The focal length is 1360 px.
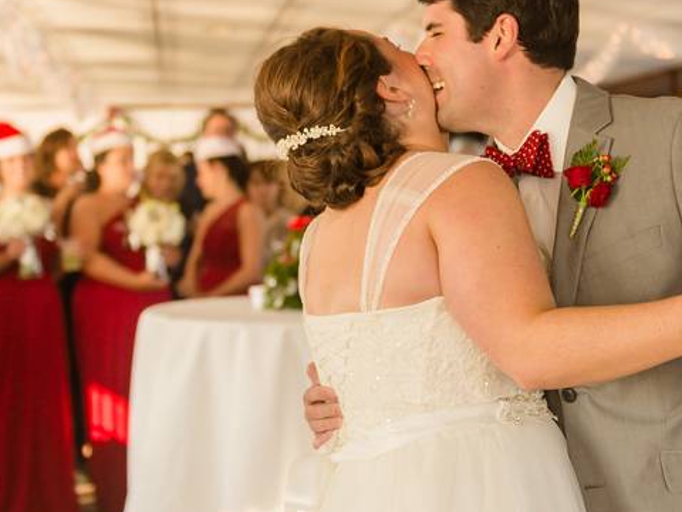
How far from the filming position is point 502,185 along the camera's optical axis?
1884 millimetres

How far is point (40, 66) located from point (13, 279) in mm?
4237

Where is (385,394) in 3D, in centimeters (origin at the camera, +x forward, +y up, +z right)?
(205, -21, 7)

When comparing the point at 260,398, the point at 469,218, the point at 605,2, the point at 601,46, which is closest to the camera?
the point at 469,218

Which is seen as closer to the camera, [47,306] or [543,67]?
[543,67]

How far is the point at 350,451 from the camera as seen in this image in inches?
83.3

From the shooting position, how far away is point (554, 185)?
2055 mm

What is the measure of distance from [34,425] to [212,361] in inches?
97.8

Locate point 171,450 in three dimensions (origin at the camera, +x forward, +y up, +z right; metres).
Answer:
(4.24, -0.61, -0.53)

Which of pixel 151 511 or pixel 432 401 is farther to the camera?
pixel 151 511

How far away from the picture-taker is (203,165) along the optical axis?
708 cm

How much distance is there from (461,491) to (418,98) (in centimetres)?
59

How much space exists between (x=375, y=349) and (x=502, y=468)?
25 cm

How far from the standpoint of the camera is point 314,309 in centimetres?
213

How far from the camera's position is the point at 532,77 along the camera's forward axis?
6.88 feet

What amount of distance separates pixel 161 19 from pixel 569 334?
401 inches

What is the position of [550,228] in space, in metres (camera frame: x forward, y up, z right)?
(2.05, 0.04, 0.31)

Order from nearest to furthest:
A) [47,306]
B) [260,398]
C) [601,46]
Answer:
[260,398]
[47,306]
[601,46]

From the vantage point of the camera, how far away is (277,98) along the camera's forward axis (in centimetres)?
201

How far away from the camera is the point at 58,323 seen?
654cm

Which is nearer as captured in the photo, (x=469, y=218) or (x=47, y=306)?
(x=469, y=218)

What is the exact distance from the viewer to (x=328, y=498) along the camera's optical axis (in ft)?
6.96

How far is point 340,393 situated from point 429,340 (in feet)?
0.72
